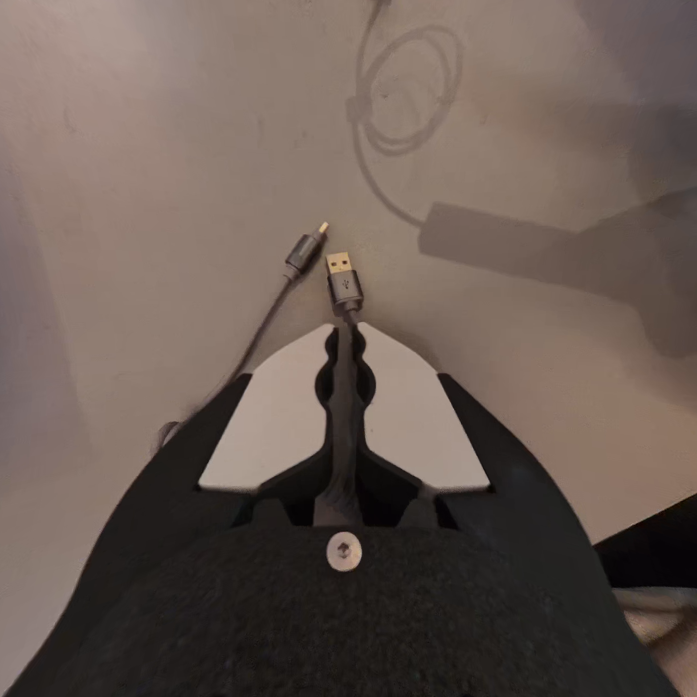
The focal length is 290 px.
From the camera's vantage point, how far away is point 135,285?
16.2 centimetres

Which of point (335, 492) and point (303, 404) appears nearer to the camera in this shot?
point (303, 404)

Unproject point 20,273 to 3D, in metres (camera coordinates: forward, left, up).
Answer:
(0.163, 0.183, 0.042)

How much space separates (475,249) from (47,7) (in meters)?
0.31

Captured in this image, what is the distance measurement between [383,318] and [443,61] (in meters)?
0.16

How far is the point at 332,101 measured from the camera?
0.574ft

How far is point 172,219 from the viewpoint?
6.56 inches

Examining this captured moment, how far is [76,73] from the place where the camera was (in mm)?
179

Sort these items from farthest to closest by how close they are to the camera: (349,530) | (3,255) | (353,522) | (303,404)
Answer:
(3,255) → (353,522) → (303,404) → (349,530)

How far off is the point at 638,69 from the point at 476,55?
96 mm

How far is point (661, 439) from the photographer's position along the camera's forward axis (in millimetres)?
147

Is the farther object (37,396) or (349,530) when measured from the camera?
(37,396)

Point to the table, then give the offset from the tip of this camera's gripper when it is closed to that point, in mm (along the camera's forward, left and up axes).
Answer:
(151, 151), offset (29, 115, 106)

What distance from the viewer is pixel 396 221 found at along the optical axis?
165 mm

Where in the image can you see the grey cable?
(345, 289)

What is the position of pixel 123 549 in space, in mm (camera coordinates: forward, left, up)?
(53, 40, -36)

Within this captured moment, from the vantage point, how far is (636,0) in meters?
0.18

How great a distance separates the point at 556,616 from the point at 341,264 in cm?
14.3

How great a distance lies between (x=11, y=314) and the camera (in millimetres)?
160
